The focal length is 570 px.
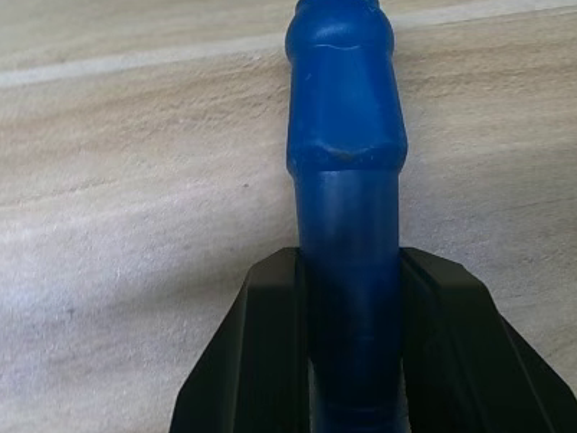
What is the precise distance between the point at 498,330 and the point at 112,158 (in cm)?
8.0

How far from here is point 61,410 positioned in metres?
0.108

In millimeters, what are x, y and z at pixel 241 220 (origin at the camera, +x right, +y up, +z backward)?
(-9, -1, -112)

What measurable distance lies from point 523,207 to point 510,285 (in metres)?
0.016

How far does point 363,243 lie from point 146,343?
48 millimetres

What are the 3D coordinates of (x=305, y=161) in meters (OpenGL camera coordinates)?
(0.003, 0.009, -0.093)

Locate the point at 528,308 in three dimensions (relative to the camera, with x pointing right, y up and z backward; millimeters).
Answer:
(46, -18, -107)

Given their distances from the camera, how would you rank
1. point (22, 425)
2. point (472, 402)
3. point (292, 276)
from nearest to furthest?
1. point (472, 402)
2. point (292, 276)
3. point (22, 425)

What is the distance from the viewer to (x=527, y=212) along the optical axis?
0.110 m

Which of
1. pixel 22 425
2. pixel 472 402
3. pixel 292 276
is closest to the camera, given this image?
pixel 472 402

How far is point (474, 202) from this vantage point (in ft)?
0.362

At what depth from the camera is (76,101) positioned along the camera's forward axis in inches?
4.62

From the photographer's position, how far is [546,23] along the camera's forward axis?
0.116 m

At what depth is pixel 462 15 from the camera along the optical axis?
117 millimetres

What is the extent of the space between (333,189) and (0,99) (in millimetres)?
74

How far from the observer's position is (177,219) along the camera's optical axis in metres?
0.112

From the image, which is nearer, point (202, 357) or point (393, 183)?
point (202, 357)

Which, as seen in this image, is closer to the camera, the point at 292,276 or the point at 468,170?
the point at 292,276

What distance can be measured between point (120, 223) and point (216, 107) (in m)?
0.030

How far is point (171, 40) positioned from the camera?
119 millimetres

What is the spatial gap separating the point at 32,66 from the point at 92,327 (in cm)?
5.6

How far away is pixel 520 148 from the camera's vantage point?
0.366ft

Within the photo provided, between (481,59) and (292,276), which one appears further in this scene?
(481,59)
